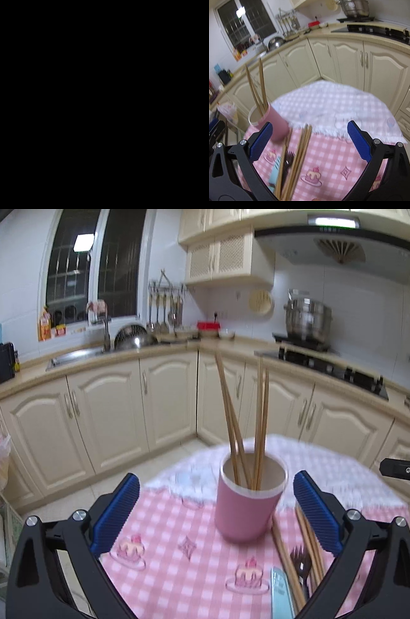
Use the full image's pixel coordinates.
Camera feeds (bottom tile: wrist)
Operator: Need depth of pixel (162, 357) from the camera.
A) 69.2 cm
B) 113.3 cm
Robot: B)
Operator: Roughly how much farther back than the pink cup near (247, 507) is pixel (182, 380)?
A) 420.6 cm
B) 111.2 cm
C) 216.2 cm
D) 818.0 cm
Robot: B)
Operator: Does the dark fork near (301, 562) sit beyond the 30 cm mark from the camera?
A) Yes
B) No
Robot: B)
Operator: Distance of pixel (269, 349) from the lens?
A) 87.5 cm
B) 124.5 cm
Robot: B)
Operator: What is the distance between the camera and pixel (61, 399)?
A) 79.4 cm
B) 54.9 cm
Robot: A)
